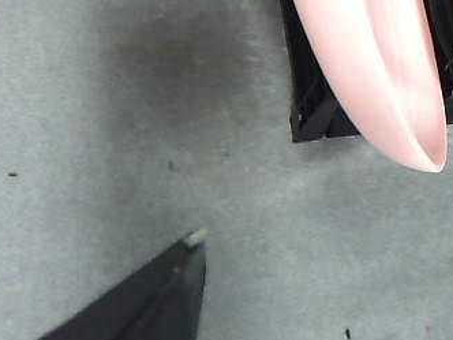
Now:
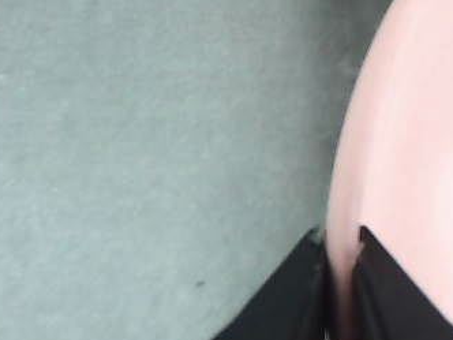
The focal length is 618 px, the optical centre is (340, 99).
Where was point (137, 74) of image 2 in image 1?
out of view
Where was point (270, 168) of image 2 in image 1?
[100, 47]
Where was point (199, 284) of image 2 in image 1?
[14, 174]
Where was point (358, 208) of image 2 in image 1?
moved
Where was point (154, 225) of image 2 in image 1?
out of view
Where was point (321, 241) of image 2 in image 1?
on the gripper
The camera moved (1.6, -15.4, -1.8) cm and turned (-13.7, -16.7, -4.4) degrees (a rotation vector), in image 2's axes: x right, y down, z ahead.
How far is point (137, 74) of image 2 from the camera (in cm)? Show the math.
In image 1: out of view, so can't triangulate
Estimated depth ≈ 36.1 cm
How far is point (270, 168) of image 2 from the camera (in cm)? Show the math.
In image 1: (100, 47)
Lens distortion: small
With the camera's turn undone = (100, 47) rotated by (13.7, 16.7, 4.4) degrees = (295, -112)
Disparity in y = -112 − 168 = -280 px
Pixels from centre = -112 − 99 = -211 px
Depth = (focal length × move down − pixels from centre × move ahead) / disparity = (618 × (-15.4) − (-211) × (-1.8)) / (-280) = (-9517.2 − 379.8) / (-280) = -9897 / (-280) = 35.3 cm
